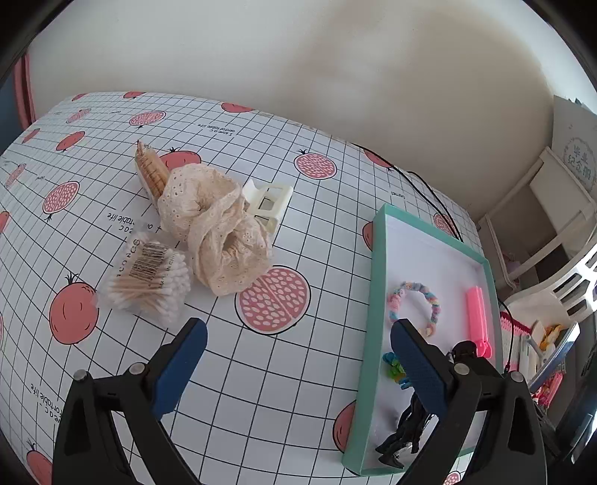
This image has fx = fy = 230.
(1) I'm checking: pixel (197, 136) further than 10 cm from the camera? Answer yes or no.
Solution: yes
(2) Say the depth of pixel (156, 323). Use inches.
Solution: ~6.2 in
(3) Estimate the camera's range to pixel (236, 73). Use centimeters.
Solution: ~36.5 cm
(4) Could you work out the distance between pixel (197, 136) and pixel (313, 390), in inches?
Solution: ~14.1 in
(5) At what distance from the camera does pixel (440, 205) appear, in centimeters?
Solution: ~38.3 cm
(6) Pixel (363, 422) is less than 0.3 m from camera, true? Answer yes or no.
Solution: yes
